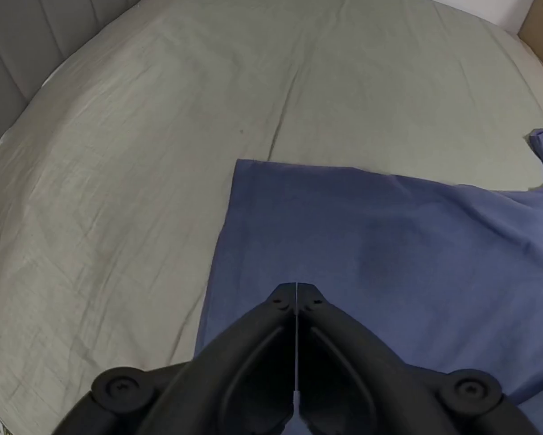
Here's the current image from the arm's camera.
### is pixel (x=117, y=64) closer than 17 centimetres to the camera
No.

### Determine whether pixel (x=290, y=245) is positioned at a distance of less than 46 centimetres from the camera.
Yes.

### So how far away from us is pixel (x=222, y=303) in this picture?
18.8 centimetres.

